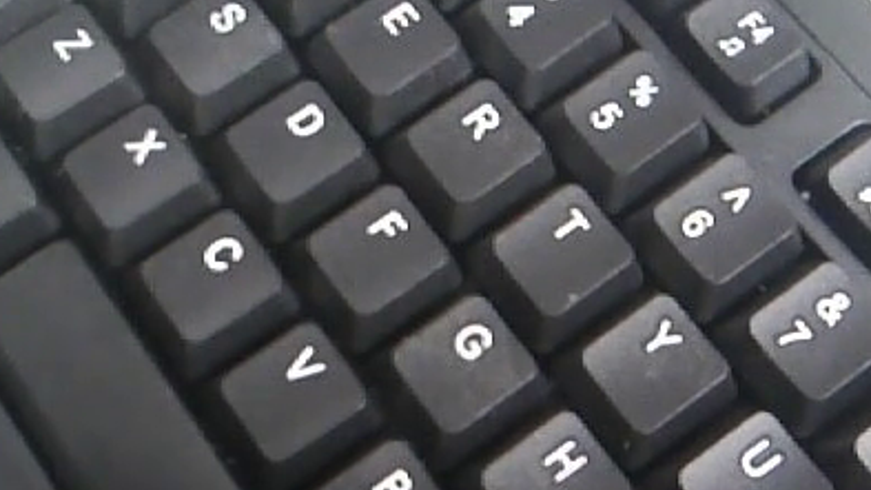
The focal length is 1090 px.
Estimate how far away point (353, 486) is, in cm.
13.0
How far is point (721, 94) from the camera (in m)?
0.145
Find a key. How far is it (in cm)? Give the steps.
Position in the image: (455, 205)
Edge pixels: (416, 200), (528, 124)
Span in pixels = sqrt((528 - 416)^2 + (200 - 124)^2) = 135 px
Actual span: about 1.8 cm
Distance from the camera = focal length * actual span / span in pixels = 1090 * 1.8 / 135 = 14.5 cm
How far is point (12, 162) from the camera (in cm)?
14.3
